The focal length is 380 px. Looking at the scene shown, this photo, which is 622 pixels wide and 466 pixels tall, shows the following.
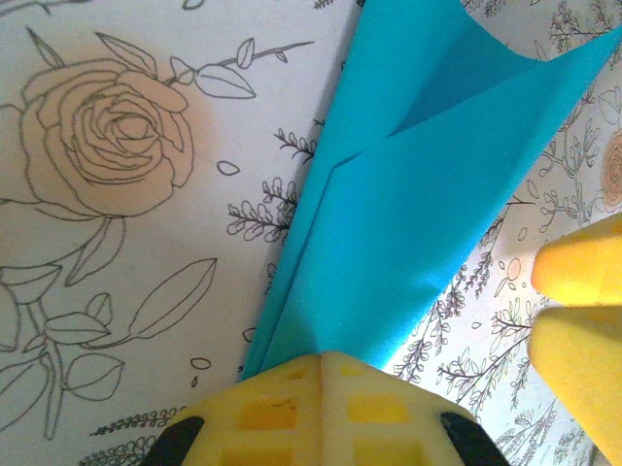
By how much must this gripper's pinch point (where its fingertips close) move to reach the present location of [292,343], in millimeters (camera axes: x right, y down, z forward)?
(-7, -9, -5)

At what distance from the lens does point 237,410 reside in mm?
68

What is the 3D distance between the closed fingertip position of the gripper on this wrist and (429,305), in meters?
0.038

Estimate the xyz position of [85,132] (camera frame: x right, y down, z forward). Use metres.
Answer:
(-0.037, -0.017, 0.061)

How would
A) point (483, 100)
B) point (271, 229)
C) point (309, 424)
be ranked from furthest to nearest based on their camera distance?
point (483, 100)
point (271, 229)
point (309, 424)

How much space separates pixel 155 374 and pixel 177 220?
30 mm

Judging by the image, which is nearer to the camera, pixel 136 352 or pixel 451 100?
pixel 136 352

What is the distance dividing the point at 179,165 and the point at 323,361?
5.1 cm

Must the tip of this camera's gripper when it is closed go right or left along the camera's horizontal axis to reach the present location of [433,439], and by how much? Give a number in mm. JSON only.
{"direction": "right", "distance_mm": 16}

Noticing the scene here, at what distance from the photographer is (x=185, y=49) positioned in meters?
0.068

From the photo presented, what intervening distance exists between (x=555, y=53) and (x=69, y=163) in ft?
0.527

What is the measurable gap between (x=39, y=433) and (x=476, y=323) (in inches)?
4.97

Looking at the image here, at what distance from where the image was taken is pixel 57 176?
0.060 meters

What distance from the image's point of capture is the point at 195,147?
71 mm

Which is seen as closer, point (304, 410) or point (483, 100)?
point (304, 410)

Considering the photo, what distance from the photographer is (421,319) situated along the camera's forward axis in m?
0.117

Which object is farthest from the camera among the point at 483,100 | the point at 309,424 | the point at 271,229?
the point at 483,100

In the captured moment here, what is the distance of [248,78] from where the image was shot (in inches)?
2.96

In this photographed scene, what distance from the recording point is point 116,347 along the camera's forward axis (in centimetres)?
6.9

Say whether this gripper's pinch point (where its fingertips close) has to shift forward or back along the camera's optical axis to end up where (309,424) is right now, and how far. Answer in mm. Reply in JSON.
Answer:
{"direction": "back", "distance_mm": 33}

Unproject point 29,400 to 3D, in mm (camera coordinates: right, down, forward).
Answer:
(-47, 28, 62)

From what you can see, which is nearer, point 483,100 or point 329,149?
point 329,149

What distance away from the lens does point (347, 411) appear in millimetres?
67

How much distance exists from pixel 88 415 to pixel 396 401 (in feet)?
0.183

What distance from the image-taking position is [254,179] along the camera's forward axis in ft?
0.259

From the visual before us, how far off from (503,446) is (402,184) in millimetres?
135

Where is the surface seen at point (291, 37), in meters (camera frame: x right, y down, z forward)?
(-0.005, -0.041, 0.079)
